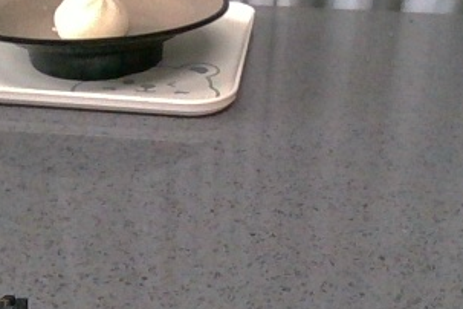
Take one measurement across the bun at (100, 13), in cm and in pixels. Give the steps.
Physical span: about 5.7 cm
Opposite edges: (54, 13), (127, 13)
Apparent span = 127 - 54 = 73 px
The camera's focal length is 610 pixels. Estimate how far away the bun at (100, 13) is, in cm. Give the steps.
Distance from the camera = focal length * physical span / apparent span = 610 * 5.7 / 73 = 47.6 cm
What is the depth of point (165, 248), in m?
0.30
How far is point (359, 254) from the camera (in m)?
0.30
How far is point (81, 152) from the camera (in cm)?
38.6
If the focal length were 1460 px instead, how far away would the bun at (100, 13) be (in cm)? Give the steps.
Distance from the camera = focal length * physical span / apparent span = 1460 * 5.7 / 73 = 114.0 cm
